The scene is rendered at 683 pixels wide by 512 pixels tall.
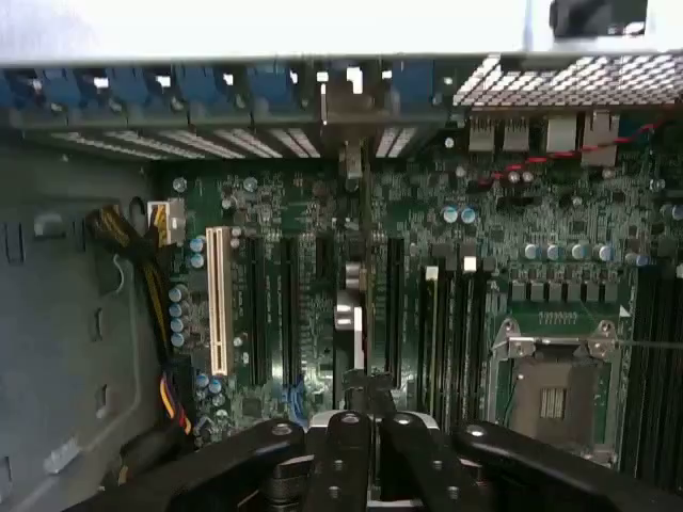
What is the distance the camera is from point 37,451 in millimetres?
160

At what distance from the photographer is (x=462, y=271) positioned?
0.232 meters

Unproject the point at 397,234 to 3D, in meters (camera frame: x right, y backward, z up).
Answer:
(0.033, -0.242, 0.016)

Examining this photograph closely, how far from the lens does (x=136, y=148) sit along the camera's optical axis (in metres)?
0.186

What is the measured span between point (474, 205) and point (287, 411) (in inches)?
6.53

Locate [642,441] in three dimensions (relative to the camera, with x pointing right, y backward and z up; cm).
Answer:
(18.1, -24.8, -10.8)

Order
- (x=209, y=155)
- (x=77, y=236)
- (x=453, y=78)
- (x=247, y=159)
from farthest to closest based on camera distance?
(x=247, y=159), (x=209, y=155), (x=77, y=236), (x=453, y=78)

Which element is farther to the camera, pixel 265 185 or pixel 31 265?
pixel 265 185

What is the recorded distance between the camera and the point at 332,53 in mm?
90

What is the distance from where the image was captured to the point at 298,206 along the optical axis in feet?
0.796

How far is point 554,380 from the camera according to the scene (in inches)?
9.68

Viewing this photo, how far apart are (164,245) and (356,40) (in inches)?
7.22

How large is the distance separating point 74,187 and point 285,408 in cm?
16.6

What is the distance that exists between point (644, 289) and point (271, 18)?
250 millimetres

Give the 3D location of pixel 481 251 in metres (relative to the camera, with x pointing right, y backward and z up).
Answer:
(0.081, -0.241, 0.006)

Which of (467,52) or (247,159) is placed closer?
(467,52)

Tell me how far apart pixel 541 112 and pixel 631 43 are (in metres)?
0.123

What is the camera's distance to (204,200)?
244mm

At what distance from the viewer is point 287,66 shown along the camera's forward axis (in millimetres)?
117

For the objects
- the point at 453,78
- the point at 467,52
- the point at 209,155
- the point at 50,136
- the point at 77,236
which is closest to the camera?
the point at 467,52

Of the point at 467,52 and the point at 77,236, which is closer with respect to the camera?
the point at 467,52

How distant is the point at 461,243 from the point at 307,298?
9.4cm

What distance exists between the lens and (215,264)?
0.774 feet
